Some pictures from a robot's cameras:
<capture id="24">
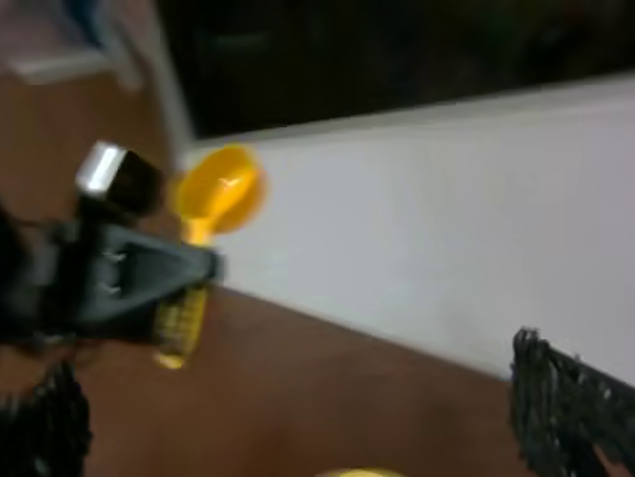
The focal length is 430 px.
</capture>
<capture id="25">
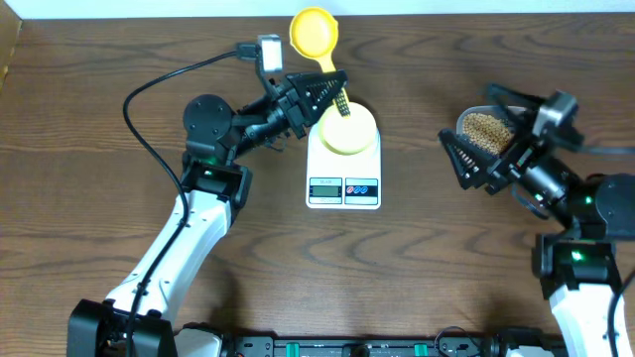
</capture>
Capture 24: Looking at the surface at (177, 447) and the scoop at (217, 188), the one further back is the surface at (177, 447).
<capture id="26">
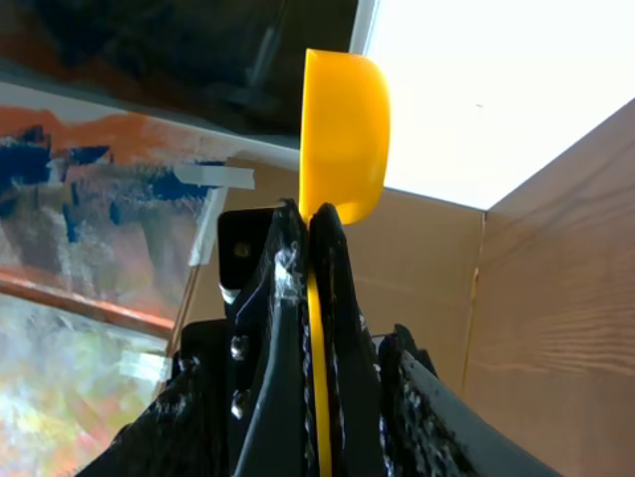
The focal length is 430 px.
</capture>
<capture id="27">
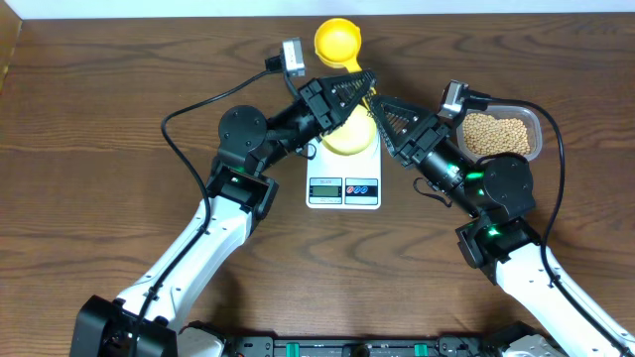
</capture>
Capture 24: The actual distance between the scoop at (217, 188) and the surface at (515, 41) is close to 42.2 cm.
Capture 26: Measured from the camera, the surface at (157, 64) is 102.8 cm away.
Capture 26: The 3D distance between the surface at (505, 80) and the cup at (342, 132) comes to 55.8 cm.
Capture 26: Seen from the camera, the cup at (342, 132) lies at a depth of 13.6 cm.
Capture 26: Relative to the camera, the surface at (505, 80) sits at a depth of 60.3 cm.
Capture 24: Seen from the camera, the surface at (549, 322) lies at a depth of 55.7 cm.
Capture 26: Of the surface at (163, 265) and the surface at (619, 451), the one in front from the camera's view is the surface at (619, 451).
